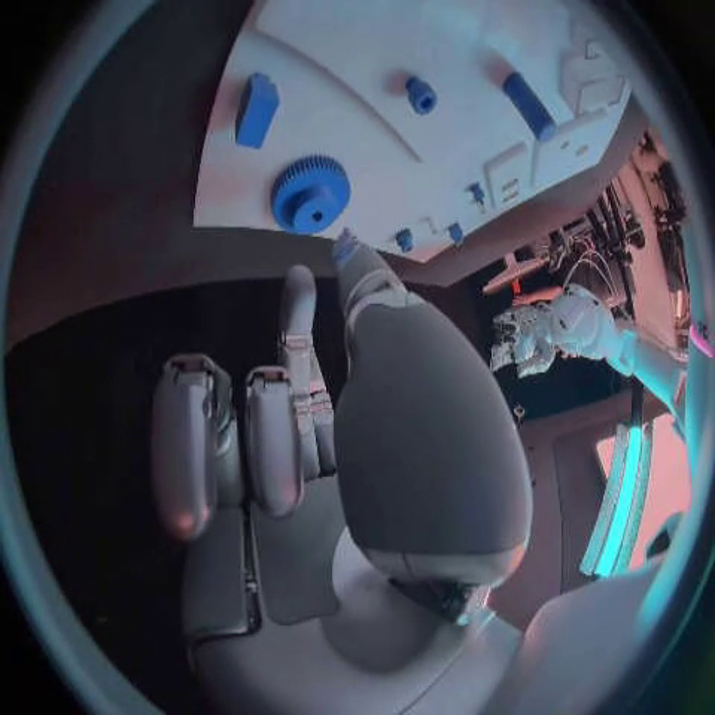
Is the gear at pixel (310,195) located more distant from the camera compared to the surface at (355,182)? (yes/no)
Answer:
No
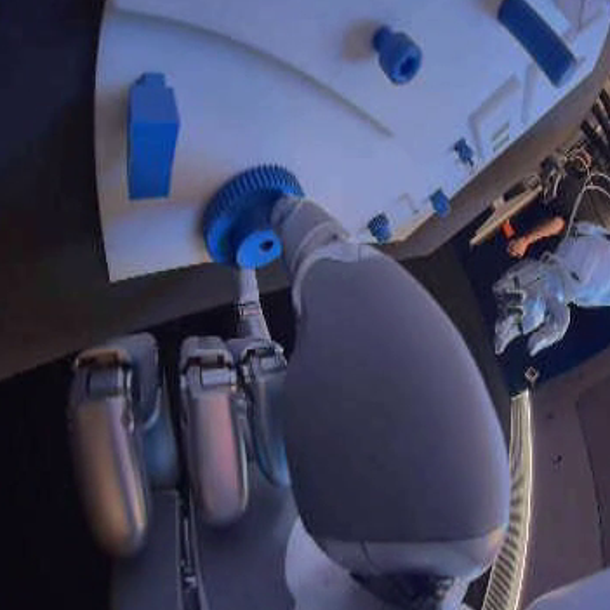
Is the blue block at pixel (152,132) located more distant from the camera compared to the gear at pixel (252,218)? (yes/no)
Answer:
No
